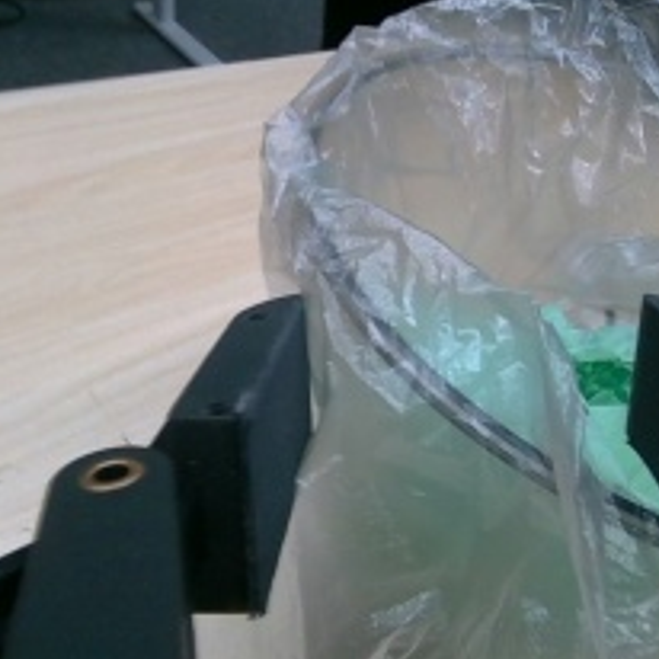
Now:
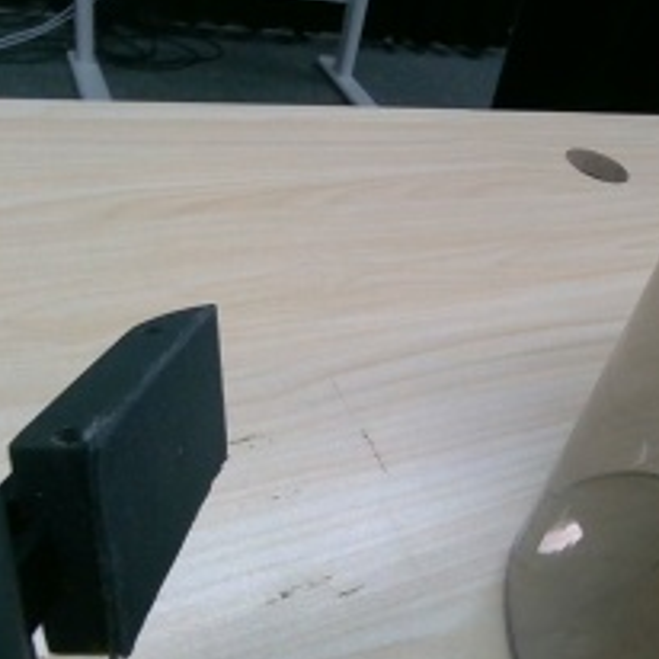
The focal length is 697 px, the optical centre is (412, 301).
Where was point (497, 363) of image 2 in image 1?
hidden
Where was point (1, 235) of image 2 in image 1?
out of view
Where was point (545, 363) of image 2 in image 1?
hidden
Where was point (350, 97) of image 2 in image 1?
[175, 45]
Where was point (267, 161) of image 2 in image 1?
[11, 158]
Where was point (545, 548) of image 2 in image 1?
hidden
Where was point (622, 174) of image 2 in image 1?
hidden
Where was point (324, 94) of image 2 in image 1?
[148, 44]
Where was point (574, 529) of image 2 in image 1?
hidden
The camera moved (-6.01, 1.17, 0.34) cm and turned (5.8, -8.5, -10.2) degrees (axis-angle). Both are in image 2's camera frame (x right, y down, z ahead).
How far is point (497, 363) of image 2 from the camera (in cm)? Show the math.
In image 1: hidden, so can't triangulate
Depth by eye ~ 31.6 cm
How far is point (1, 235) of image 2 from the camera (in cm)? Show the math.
In image 1: out of view, so can't triangulate
Depth by eye ~ 29.6 cm
